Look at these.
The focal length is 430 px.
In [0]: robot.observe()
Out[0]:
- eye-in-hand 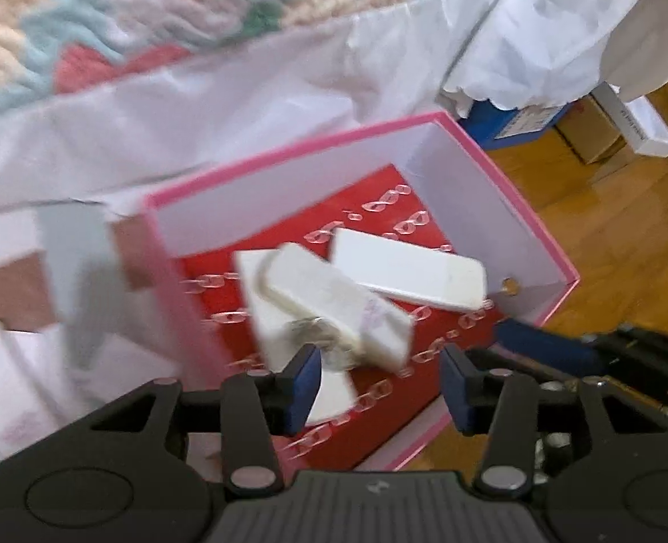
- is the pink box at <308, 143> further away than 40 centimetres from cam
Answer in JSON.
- {"answer": false}
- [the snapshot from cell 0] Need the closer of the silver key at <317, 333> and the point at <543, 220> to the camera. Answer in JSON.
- {"answer": "silver key at <317, 333>"}
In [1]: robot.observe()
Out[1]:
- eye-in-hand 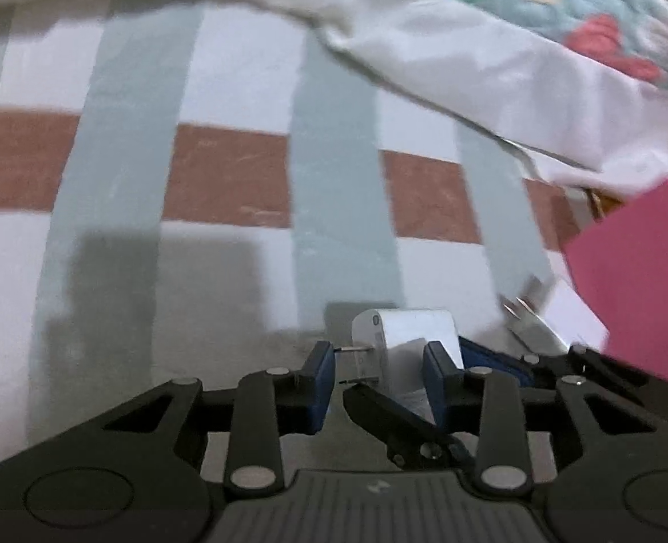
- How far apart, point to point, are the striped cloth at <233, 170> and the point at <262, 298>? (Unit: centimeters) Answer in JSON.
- {"answer_cm": 7.8}
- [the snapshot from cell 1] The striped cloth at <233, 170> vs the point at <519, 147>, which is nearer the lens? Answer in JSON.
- {"answer": "striped cloth at <233, 170>"}
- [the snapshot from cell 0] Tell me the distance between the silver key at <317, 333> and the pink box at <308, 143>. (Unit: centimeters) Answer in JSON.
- {"answer_cm": 13.5}
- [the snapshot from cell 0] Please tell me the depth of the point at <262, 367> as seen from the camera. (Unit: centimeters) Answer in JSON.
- {"answer_cm": 29.0}
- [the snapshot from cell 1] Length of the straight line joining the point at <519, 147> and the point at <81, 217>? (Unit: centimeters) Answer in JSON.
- {"answer_cm": 32.0}
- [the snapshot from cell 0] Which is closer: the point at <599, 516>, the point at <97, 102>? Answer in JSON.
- {"answer": "point at <599, 516>"}
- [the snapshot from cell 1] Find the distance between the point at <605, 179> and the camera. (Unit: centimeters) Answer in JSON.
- {"answer_cm": 34.3}
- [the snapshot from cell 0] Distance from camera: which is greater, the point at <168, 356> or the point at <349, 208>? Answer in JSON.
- {"answer": "point at <349, 208>"}
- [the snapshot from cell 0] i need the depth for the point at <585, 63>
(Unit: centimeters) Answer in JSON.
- {"answer_cm": 42.6}
